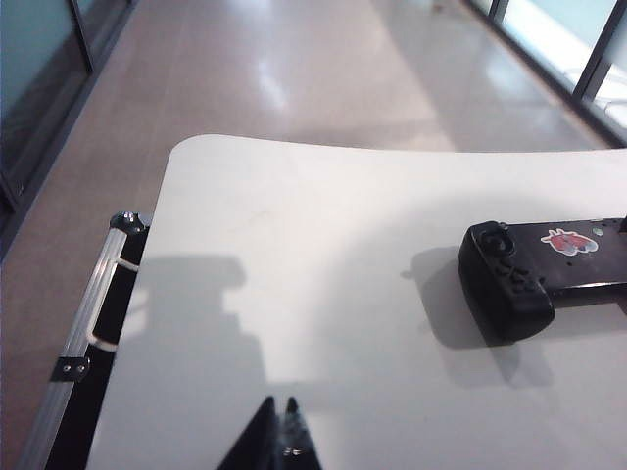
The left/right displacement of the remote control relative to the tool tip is 17.2 centimetres to the right.
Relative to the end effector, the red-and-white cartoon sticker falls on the right.
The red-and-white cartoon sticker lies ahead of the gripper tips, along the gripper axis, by 29.3 centimetres.
